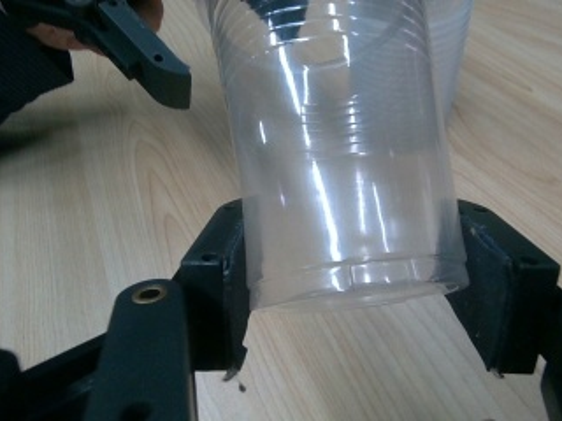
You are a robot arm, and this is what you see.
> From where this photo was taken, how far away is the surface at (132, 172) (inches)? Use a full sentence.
From the lens, the surface at (132, 172) is about 11.4 in away.
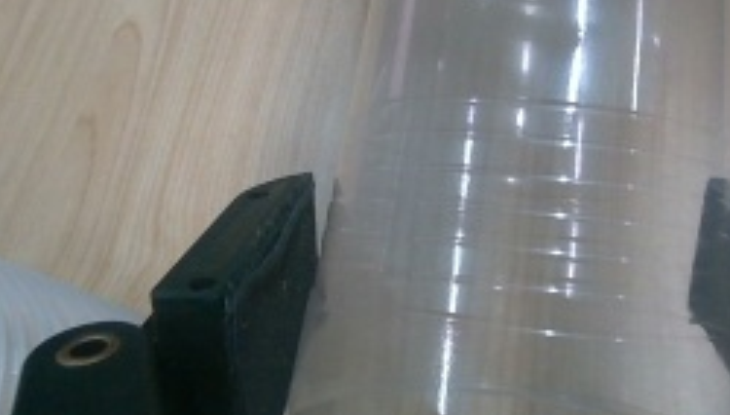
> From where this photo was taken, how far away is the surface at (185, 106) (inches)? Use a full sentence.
From the lens, the surface at (185, 106) is about 9.1 in away.
